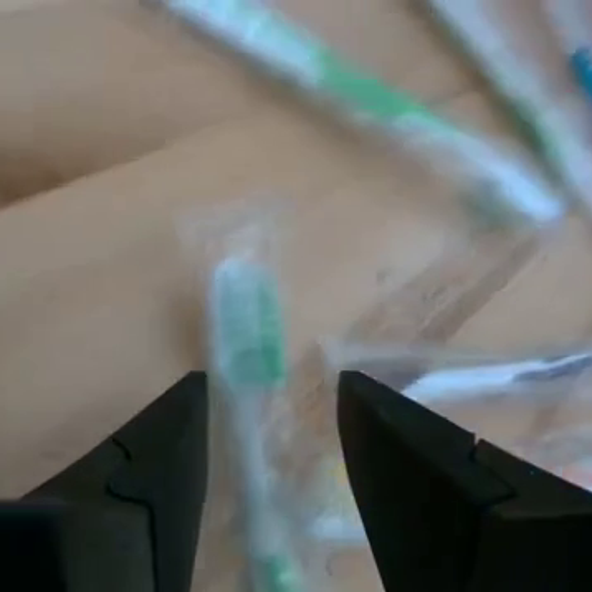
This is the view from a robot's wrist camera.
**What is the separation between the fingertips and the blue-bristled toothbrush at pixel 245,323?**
31 mm

